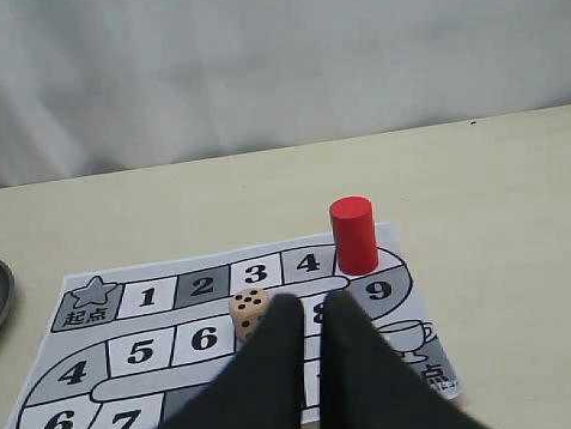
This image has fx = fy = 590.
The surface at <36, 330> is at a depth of 488 mm.
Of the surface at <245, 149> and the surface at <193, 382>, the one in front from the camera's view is the surface at <193, 382>.
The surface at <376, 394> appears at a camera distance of 78 mm.
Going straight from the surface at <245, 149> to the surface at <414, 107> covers 209 mm.
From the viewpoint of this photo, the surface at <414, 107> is 688 mm away.
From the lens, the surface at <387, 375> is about 84 mm away.
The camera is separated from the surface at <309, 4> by 626 mm.
